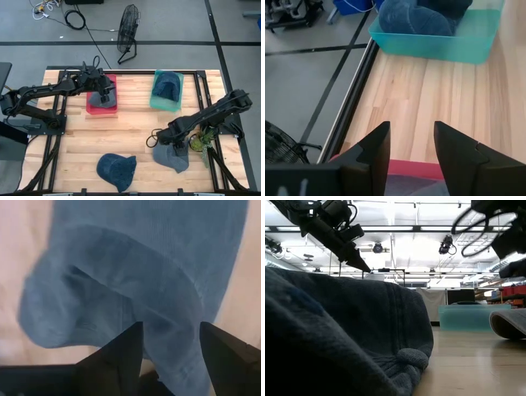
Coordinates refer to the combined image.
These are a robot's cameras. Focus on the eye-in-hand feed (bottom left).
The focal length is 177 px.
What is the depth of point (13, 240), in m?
0.159
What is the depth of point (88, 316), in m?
0.160
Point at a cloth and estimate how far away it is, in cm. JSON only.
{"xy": [169, 322], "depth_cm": 14.8}
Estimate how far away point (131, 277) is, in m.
0.140
